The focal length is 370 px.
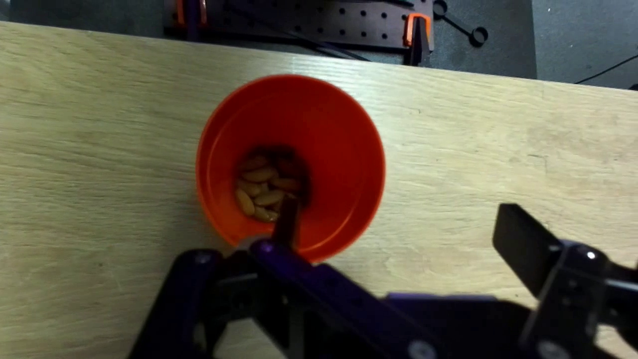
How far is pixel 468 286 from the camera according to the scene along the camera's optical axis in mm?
294

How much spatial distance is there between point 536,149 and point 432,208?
0.368 feet

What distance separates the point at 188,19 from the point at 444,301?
1.164ft

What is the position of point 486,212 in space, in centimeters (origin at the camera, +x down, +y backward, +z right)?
(2.7, -30.3, 13.6)

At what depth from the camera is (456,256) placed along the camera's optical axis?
0.965 ft

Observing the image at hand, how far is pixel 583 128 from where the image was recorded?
0.33 m

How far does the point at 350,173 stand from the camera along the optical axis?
0.20m

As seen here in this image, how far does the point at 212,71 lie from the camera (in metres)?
0.27

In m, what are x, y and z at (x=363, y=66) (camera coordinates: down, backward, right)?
(-0.091, -0.293, 0.034)

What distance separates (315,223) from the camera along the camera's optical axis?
0.701 ft

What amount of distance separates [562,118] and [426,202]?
0.15 metres

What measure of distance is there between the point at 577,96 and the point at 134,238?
1.271 feet

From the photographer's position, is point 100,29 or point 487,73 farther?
point 487,73

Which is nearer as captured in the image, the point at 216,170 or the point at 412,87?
the point at 216,170

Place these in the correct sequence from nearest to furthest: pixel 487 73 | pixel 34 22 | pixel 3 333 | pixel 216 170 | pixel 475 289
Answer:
pixel 216 170, pixel 3 333, pixel 475 289, pixel 34 22, pixel 487 73

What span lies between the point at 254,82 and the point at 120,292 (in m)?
0.18

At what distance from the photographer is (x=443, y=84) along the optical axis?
0.31 m

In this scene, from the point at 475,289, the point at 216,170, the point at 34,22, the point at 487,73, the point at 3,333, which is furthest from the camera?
the point at 487,73

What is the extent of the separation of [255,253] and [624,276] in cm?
11.3

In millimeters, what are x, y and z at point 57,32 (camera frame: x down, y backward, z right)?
(-101, -251, -181)

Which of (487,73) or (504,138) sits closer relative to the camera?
(504,138)

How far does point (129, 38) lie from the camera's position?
260 millimetres

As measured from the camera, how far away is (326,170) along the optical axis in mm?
230
